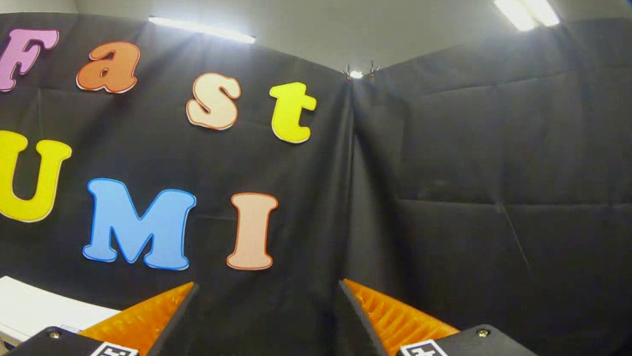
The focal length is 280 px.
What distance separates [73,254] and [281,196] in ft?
2.211

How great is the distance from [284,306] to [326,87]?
960 millimetres

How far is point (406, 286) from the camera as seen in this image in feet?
2.329

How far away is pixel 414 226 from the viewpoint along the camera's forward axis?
2.493ft

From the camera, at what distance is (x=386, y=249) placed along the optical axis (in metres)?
0.825

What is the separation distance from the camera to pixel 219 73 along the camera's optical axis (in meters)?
0.837

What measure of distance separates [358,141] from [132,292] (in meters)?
0.964

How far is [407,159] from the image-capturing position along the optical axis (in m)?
0.866

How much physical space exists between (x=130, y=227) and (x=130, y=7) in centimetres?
216.5

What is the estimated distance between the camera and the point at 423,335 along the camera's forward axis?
0.299 ft

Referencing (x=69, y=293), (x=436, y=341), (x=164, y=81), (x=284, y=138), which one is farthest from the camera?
(x=284, y=138)

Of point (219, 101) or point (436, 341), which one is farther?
point (219, 101)

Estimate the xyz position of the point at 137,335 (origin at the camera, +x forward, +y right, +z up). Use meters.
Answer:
(0.075, -0.068, -0.075)

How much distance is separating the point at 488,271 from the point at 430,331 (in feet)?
2.058

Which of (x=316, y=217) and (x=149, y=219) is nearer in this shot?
(x=149, y=219)

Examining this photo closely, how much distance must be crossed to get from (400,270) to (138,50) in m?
1.150

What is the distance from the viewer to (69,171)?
0.518m

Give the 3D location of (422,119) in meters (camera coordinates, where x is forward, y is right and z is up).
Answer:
(0.878, 0.374, 0.221)

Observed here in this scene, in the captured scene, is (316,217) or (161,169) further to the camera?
(316,217)

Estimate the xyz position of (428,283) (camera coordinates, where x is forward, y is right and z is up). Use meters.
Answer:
(0.659, 0.320, -0.323)

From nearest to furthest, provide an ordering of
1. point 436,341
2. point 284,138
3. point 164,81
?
1. point 436,341
2. point 164,81
3. point 284,138

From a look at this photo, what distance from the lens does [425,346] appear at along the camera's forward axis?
75 mm

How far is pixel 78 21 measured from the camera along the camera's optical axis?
1.718ft
